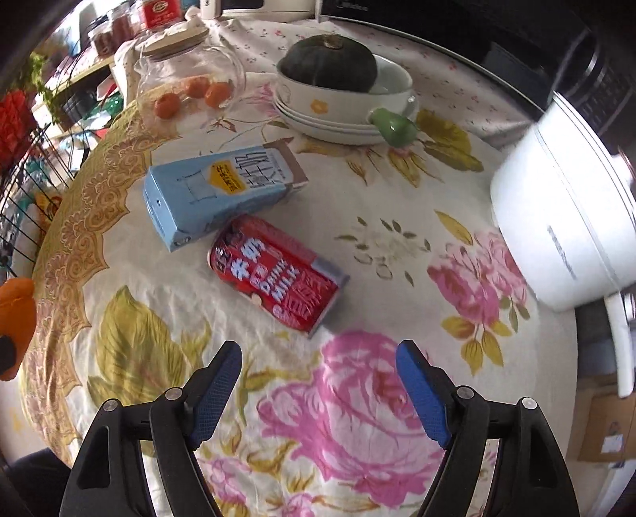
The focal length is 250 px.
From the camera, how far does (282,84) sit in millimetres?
183

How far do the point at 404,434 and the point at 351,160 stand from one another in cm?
25.6

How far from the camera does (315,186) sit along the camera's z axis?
21.5 cm

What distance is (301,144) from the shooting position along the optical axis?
0.768 ft

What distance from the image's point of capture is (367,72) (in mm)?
175

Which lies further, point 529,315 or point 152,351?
point 529,315

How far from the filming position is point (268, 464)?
14.0 centimetres

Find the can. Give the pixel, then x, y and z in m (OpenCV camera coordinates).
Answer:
[278, 278], at (-0.023, -0.001, 0.137)

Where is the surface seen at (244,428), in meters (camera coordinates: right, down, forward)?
(-0.054, 0.107, 0.147)

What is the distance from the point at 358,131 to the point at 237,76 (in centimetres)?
19.5

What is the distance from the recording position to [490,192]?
25.1 cm

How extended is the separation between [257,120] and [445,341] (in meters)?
0.309

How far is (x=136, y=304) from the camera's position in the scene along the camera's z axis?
0.537 feet

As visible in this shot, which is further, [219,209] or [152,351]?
[152,351]

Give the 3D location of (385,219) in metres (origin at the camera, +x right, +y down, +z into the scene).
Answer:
(0.060, -0.055, 0.212)

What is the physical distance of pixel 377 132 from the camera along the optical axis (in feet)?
0.664

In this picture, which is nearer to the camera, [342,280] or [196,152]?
[342,280]

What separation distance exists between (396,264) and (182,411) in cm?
18.3
